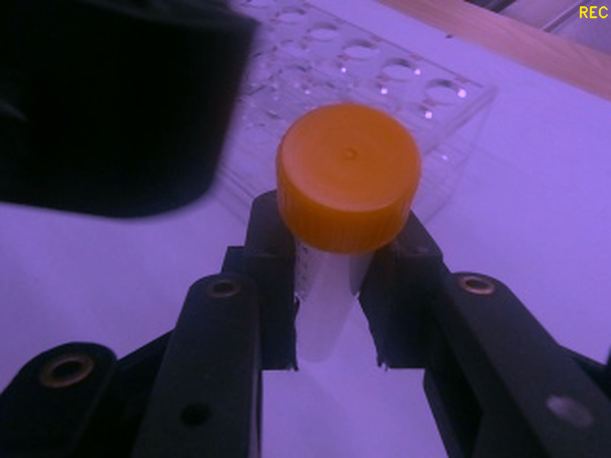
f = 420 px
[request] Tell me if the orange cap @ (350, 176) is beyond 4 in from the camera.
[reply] no
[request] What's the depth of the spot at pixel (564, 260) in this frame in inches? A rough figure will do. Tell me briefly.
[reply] About 8 in from the camera.
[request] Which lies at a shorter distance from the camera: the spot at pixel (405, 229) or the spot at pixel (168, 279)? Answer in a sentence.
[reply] I'd say the spot at pixel (405, 229).
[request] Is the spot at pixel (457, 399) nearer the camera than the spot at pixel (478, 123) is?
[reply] yes
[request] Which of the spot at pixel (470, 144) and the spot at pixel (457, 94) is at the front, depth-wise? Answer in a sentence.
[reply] The spot at pixel (457, 94) is nearer.
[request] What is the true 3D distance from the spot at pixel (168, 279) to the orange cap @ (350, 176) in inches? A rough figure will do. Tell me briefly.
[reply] Just about 7 in.
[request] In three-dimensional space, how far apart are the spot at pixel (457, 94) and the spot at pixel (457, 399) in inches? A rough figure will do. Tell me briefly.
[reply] Just about 6 in.
